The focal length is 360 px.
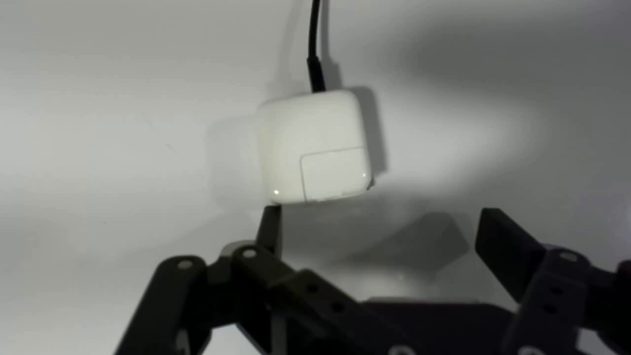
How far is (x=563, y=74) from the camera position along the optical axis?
0.181 metres

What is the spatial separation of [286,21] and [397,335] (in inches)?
6.35

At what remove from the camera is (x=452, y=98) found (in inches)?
7.07

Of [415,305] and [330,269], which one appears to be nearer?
[415,305]

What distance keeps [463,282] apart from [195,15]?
187 mm

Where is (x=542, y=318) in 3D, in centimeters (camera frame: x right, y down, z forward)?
(5.0, 3.1, 8.0)

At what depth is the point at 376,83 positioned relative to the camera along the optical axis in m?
0.181

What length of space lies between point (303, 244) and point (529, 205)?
0.110 meters

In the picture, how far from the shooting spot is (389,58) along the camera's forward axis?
18.2 centimetres

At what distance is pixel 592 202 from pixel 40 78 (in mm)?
278

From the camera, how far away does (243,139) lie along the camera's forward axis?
0.177m

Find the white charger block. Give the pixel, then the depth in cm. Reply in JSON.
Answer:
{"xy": [312, 147], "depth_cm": 14.7}

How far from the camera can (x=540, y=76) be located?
0.181 meters

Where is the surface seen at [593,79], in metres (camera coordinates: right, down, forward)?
(0.138, -0.050, 0.181)

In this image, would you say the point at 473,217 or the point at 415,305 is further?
the point at 473,217

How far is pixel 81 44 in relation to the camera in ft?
0.603

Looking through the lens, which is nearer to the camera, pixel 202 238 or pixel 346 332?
pixel 346 332

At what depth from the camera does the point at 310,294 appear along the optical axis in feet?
0.291
